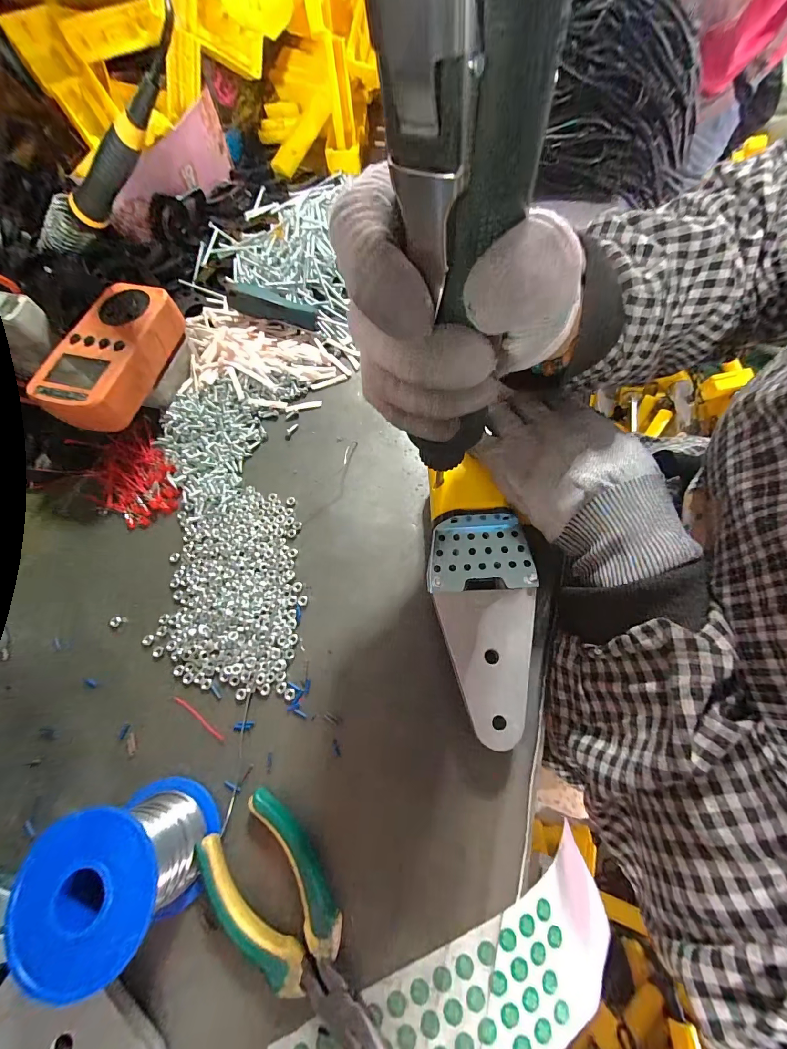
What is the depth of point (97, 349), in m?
0.29
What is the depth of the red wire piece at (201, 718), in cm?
24.9
